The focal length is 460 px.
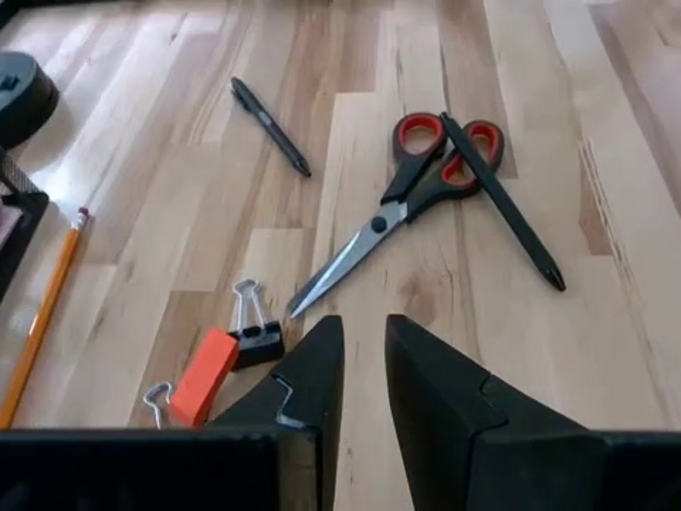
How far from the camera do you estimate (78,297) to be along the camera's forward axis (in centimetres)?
29.3

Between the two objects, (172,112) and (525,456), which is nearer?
(525,456)

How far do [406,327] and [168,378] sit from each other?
7.92 inches

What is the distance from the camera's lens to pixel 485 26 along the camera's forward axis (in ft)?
1.39

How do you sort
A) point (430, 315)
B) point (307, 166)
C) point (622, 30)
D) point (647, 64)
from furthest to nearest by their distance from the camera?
point (622, 30), point (647, 64), point (307, 166), point (430, 315)

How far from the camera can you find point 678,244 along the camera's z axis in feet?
0.89

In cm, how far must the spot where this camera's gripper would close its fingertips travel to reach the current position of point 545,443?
6.7

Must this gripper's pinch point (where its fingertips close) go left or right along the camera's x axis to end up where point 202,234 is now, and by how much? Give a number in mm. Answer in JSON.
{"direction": "left", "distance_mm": 103}

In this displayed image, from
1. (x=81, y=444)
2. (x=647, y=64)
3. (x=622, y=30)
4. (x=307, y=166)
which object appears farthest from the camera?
(x=622, y=30)

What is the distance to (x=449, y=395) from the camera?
0.07 meters

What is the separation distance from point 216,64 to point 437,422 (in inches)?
17.22

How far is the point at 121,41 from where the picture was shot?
0.48 meters

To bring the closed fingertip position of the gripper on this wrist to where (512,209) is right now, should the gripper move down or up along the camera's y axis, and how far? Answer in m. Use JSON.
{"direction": "up", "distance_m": 0.048}

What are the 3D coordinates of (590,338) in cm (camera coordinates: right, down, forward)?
(13.3, 4.4, 24.4)

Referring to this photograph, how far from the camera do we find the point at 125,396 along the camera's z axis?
0.827 ft

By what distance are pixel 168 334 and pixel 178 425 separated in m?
0.06

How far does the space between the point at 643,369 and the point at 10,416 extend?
0.34 m

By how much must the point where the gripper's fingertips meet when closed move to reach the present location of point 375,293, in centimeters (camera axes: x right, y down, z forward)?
(1.3, 0.2, 16.4)

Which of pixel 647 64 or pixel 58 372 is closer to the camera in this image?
pixel 58 372

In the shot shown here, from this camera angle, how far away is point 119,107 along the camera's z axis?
41.0 centimetres

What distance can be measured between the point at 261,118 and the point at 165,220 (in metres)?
0.11

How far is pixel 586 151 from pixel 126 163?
1.132 feet

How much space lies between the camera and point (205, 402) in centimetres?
22.7

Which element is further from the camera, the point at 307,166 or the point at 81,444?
the point at 307,166

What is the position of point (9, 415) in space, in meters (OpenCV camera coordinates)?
(-0.185, 0.089, 0.249)

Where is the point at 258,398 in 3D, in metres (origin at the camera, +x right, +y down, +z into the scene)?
(-0.012, 0.021, 0.066)

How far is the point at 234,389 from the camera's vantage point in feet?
0.81
